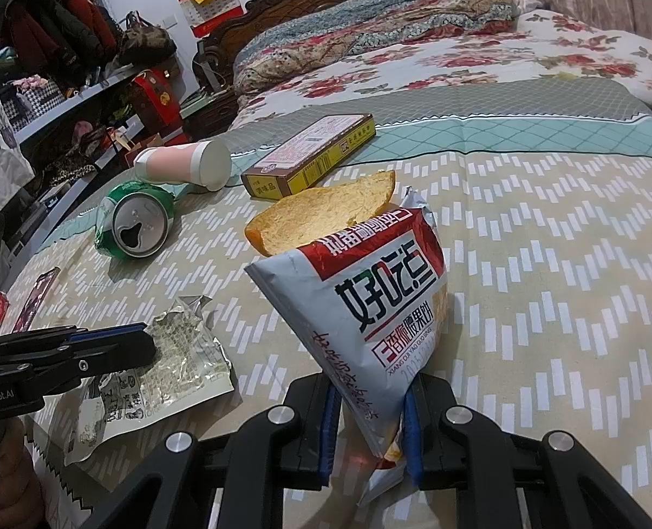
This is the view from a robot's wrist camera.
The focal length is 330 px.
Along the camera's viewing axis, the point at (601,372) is 9 cm out.
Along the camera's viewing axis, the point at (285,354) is 15 cm out.
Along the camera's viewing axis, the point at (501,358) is 11 cm out.
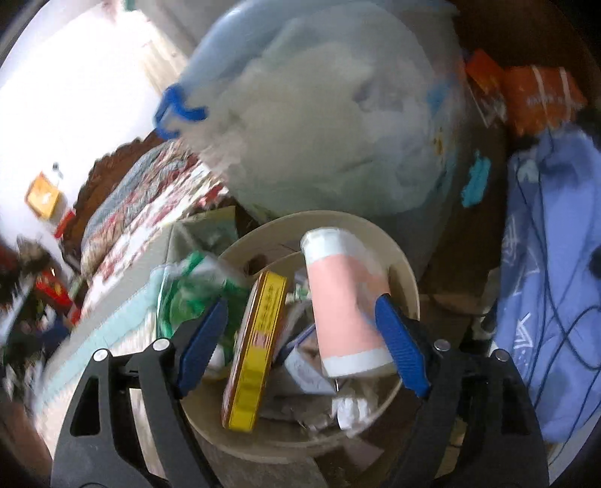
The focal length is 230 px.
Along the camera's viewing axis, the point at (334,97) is 13 cm out.
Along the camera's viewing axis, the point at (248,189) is 35 cm out.
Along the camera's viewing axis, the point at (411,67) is 14 cm out.
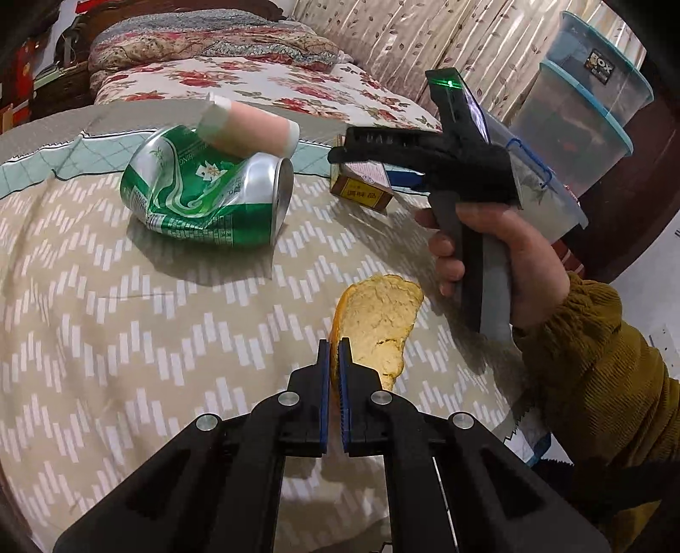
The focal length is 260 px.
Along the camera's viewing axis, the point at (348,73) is 113 cm out.
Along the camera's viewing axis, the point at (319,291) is 17 cm out.
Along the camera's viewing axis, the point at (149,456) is 8 cm out.
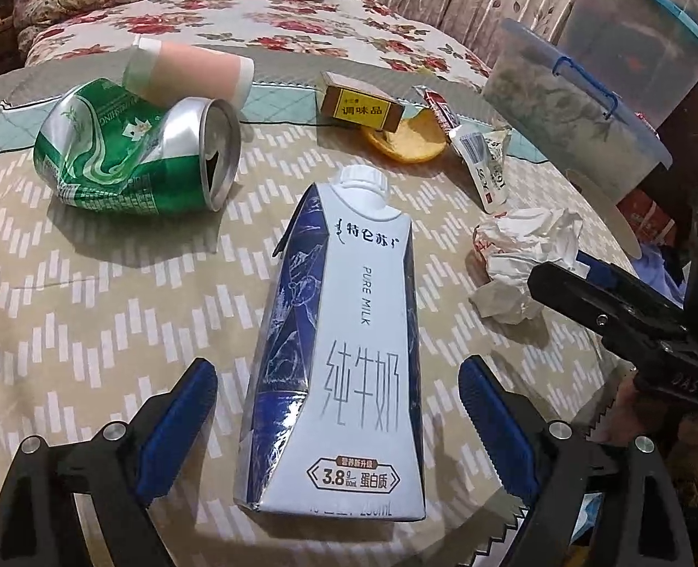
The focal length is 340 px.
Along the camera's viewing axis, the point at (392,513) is 7 cm out.
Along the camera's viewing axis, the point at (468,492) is 12 cm out.
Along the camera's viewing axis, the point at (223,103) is 13 cm out.
